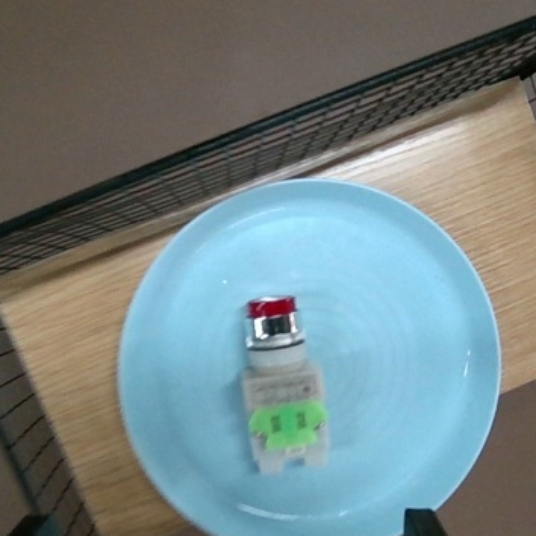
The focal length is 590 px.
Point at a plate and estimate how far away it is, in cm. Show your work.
Pixel: (392, 300)
Opposite edges: (118, 370), (498, 370)
Size in pixels = 498 - 118 = 380 px
Actual size ≈ 17.7 cm
Depth = focal length * actual size / size in pixels = 590 * 17.7 / 380 = 27.5 cm
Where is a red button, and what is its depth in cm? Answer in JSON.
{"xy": [271, 305], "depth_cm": 27.7}
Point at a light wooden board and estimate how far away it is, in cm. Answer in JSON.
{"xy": [467, 161], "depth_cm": 28.9}
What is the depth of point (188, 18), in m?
0.433
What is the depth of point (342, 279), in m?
0.285
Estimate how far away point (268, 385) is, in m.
0.276
